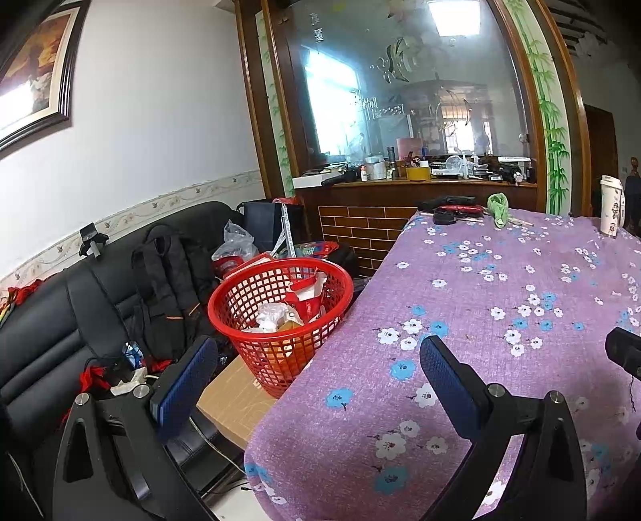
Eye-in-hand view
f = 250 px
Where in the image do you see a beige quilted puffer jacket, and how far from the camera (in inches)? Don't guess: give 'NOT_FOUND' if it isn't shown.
NOT_FOUND
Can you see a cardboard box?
yep
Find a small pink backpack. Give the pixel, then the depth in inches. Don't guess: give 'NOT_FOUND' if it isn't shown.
NOT_FOUND
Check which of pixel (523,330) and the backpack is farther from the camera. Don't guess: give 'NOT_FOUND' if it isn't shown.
the backpack
